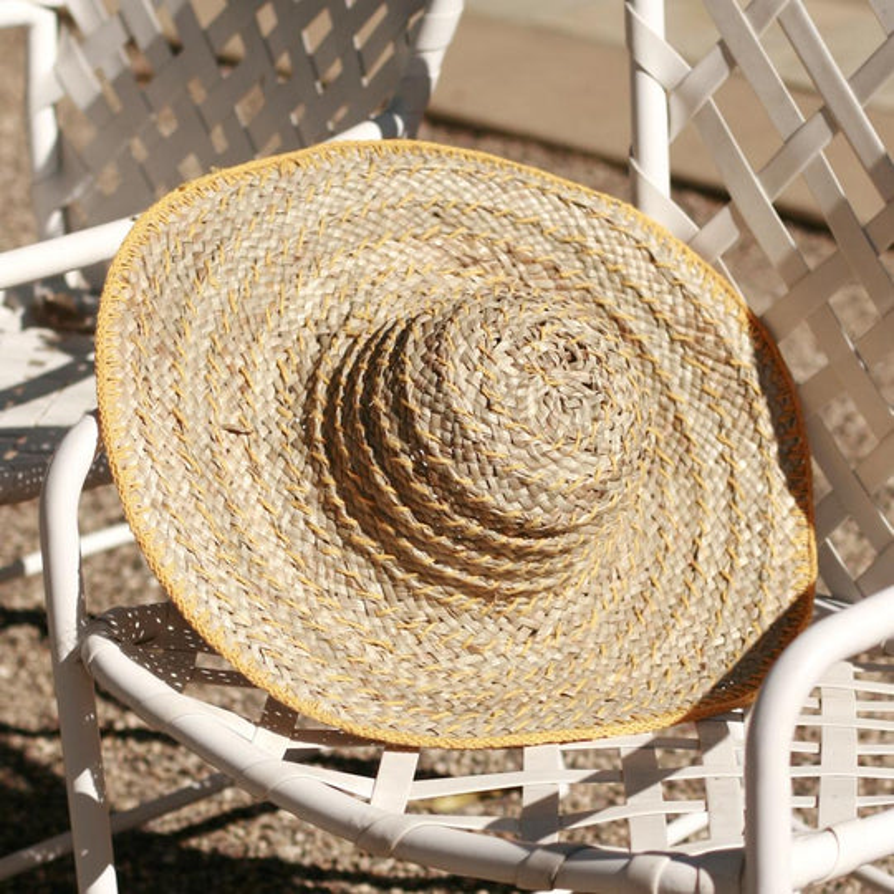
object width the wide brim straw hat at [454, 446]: 1.5 ft
